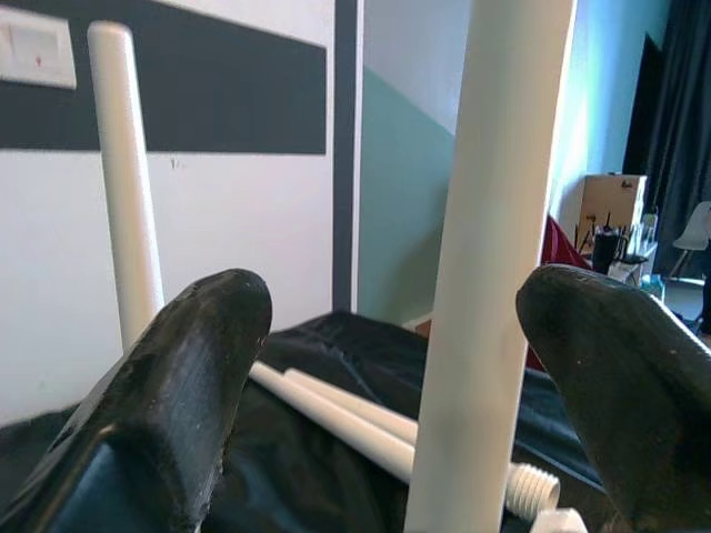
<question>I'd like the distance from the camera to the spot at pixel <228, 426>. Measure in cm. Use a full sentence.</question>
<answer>Along the camera's viewing axis, the spot at pixel <228, 426> is 8.0 centimeters out.</answer>
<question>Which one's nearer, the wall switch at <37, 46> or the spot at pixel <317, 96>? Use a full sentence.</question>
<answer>From the camera's viewpoint, the closer of the wall switch at <37, 46> and the spot at pixel <317, 96> is the wall switch at <37, 46>.</answer>
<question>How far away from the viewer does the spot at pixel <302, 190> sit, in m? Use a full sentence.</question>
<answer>The range from the camera to the spot at pixel <302, 190> is 0.895 meters.</answer>
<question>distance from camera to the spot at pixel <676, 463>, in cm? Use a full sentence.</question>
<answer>In camera coordinates, the spot at pixel <676, 463> has a depth of 6.0 centimeters.</answer>
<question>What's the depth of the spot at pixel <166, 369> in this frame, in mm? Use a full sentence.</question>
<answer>The spot at pixel <166, 369> has a depth from the camera of 62 millimeters.</answer>
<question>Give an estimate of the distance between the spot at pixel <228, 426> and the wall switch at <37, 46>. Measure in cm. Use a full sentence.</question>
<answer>A string stretched from the spot at pixel <228, 426> to the wall switch at <37, 46> would measure 61.3 centimeters.</answer>
